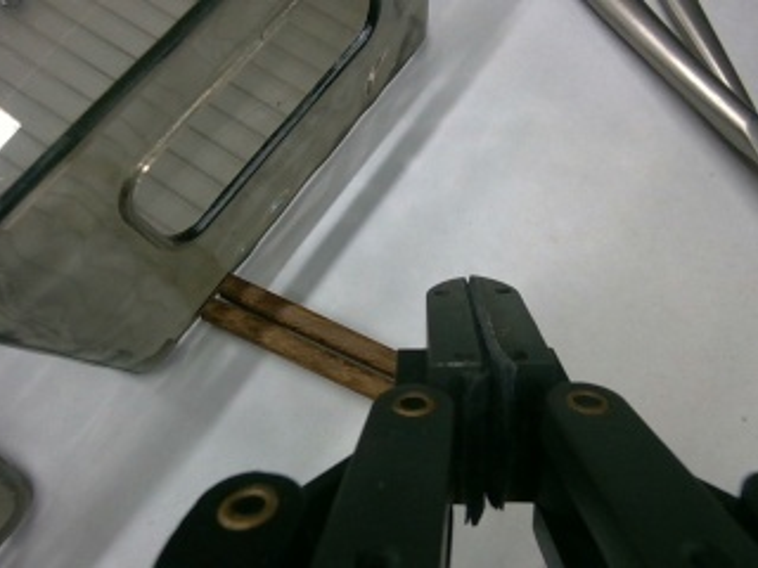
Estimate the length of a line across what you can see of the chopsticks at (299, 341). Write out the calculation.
Actual size: about 1.5 cm
Edges: (291, 359), (314, 312)
Size in the image = sqrt((314 - 291)^2 + (359 - 312)^2) = 52 px
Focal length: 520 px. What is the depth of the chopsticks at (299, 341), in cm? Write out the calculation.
Distance = focal length * actual size / size in the image = 520 * 1.5 / 52 = 15.0 cm
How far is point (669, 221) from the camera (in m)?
0.164
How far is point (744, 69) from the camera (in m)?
0.181
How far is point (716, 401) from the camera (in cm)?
14.8
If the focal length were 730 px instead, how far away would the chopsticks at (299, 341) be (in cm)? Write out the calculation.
Distance = focal length * actual size / size in the image = 730 * 1.5 / 52 = 21.1 cm
